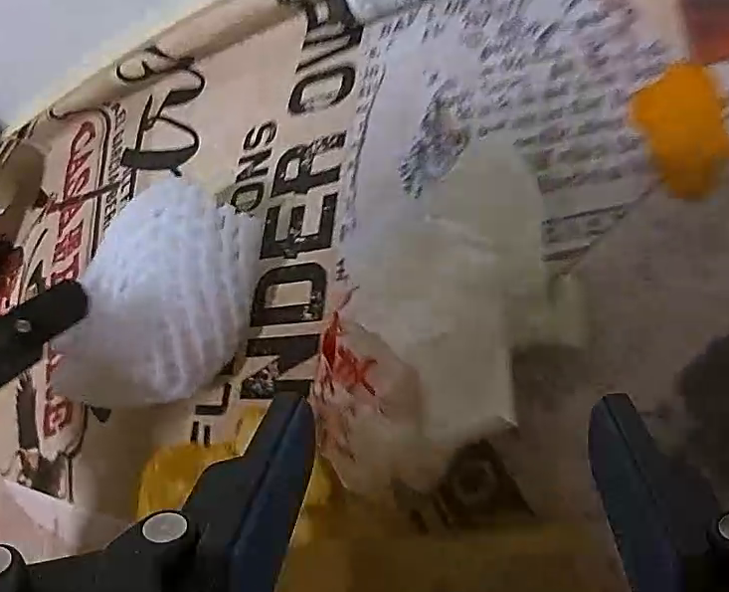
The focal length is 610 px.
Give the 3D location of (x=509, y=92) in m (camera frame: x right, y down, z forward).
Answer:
(0.059, -0.084, 0.237)

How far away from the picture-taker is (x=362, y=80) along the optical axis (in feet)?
0.95

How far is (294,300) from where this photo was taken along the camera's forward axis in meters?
0.26

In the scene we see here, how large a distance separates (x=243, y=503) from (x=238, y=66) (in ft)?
1.06

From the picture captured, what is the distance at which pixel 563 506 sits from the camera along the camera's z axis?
17.3 centimetres

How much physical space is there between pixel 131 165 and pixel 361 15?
189 millimetres

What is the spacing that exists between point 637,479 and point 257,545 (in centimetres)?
6.0

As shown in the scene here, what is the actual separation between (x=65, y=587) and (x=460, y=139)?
0.22m

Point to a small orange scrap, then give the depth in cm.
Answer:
(683, 133), 19.0 cm

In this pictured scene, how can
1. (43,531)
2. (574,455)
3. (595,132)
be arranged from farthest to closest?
1. (43,531)
2. (595,132)
3. (574,455)

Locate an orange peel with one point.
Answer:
(186, 477)

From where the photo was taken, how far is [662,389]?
16.9 centimetres

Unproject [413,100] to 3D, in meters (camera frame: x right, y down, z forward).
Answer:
(0.021, -0.088, 0.265)

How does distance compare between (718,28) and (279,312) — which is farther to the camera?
(279,312)

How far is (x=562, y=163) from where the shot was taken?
0.21 metres

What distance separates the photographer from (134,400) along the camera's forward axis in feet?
0.80

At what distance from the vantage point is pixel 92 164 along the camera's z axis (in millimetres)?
425

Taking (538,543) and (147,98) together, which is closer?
(538,543)

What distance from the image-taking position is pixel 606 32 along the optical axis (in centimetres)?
22.1
